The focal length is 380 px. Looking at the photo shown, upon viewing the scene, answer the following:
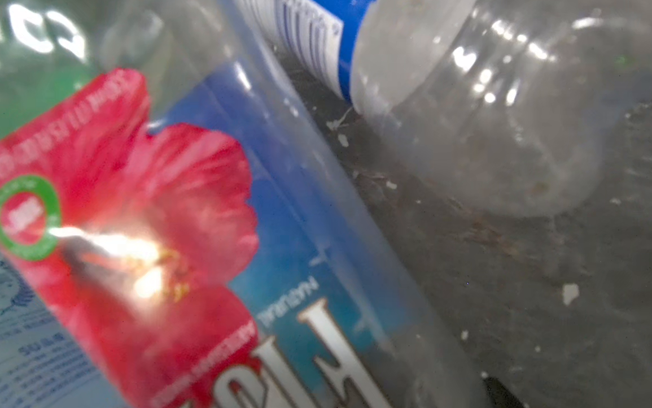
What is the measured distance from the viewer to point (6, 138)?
0.059m

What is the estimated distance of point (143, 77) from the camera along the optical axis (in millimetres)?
60

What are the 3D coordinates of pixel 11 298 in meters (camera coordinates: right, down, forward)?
(-0.082, 0.023, 0.103)

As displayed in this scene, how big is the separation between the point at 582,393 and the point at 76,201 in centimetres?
13.4

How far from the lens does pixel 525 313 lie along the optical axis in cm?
11.4

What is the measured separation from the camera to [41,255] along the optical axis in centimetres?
6.0

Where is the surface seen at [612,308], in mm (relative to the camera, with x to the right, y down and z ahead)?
(83, 28, 108)

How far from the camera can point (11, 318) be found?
0.100 metres

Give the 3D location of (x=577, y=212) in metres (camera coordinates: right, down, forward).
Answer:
(0.074, 0.002, 0.110)

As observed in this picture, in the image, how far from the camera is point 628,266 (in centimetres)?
10.7

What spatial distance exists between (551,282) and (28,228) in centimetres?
12.5

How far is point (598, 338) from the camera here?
109mm

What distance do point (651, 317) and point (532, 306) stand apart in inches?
1.24

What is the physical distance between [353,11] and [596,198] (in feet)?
0.304

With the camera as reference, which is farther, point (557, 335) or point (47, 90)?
point (557, 335)

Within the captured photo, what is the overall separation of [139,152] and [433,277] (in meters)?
0.092

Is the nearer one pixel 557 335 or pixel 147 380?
pixel 147 380

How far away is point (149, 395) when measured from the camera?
62mm

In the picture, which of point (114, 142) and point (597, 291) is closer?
point (114, 142)

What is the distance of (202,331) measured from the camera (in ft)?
0.194
